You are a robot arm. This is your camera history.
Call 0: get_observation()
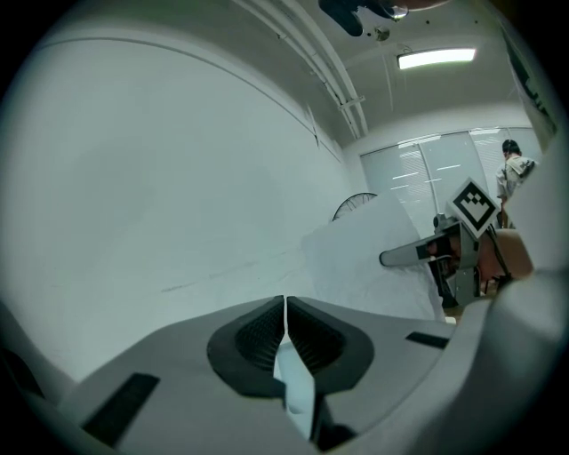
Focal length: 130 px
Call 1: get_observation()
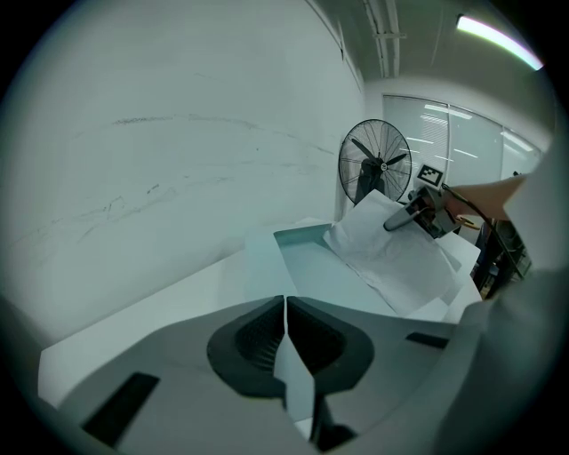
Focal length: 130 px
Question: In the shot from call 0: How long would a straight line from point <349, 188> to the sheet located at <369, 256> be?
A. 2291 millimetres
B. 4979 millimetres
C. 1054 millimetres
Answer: A. 2291 millimetres

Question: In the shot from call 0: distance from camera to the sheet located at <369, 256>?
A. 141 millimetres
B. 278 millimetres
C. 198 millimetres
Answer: C. 198 millimetres

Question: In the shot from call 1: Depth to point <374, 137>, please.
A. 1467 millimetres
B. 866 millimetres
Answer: B. 866 millimetres

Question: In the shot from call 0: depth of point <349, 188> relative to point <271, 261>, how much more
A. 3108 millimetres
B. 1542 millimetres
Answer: B. 1542 millimetres

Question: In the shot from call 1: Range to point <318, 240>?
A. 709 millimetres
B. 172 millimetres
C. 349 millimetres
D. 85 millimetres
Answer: C. 349 millimetres

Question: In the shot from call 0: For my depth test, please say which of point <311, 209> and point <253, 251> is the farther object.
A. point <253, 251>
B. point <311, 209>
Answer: B. point <311, 209>

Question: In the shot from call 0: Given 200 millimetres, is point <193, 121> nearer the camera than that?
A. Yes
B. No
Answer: B. No

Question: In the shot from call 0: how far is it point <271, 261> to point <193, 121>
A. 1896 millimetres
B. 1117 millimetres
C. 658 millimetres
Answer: C. 658 millimetres

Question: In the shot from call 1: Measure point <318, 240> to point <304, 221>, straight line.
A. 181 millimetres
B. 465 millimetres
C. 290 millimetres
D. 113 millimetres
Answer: A. 181 millimetres

